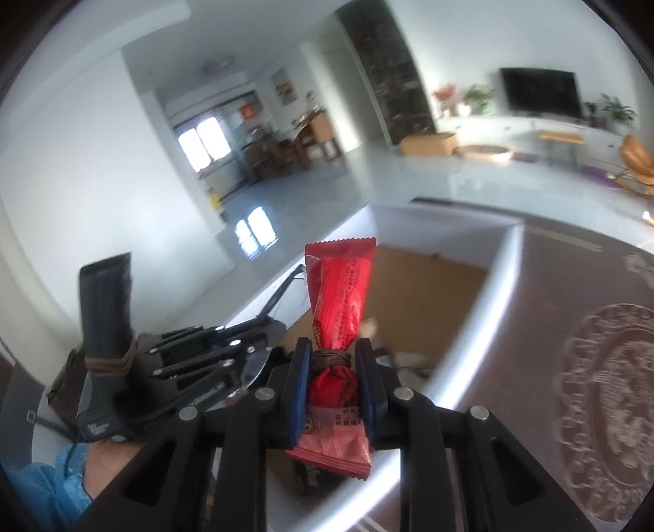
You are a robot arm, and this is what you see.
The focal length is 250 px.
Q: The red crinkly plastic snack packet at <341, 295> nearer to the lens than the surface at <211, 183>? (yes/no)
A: yes
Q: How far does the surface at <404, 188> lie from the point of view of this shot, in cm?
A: roughly 213.2 cm
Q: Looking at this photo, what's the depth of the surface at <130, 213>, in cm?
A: roughly 140.6 cm
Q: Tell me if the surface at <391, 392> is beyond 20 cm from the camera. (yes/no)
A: no
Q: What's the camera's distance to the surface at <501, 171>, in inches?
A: roughly 68.7 in
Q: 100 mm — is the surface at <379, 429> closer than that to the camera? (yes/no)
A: yes
